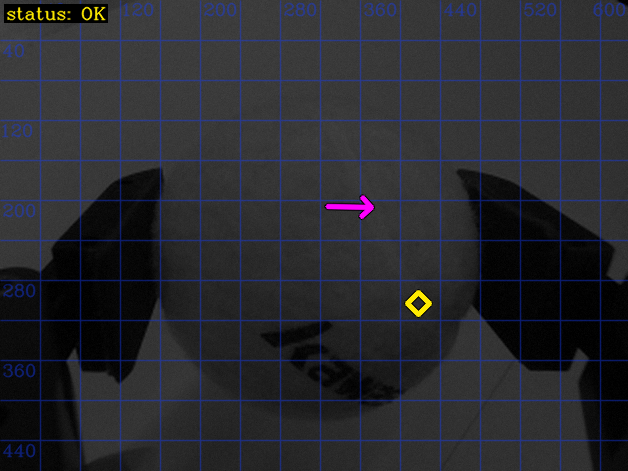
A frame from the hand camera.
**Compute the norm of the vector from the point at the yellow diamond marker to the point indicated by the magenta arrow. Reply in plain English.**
About 19 millimetres, straight-line.

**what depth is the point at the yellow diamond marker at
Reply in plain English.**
It's about 77 millimetres away.

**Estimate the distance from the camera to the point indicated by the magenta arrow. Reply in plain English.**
About 74 millimetres from the camera.

